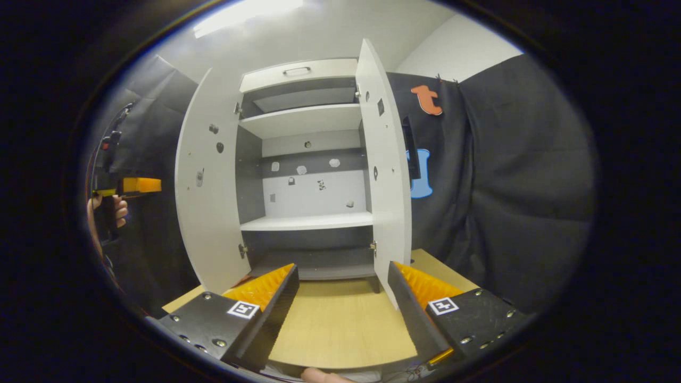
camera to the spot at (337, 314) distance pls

around 41cm

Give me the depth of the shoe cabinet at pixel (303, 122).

around 63cm

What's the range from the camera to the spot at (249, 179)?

around 64cm

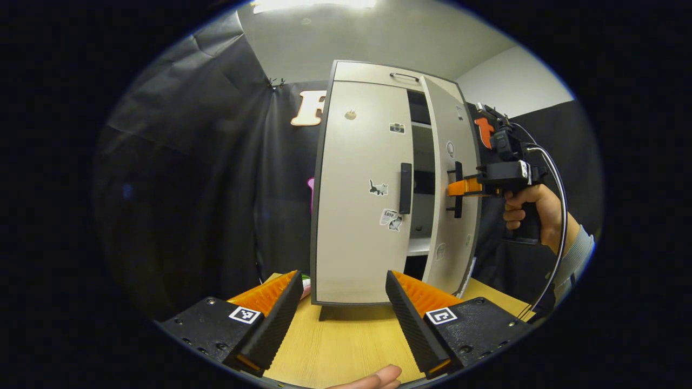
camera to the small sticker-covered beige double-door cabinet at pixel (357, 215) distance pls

around 42cm

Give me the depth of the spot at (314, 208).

around 41cm

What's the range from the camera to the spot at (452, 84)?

around 45cm

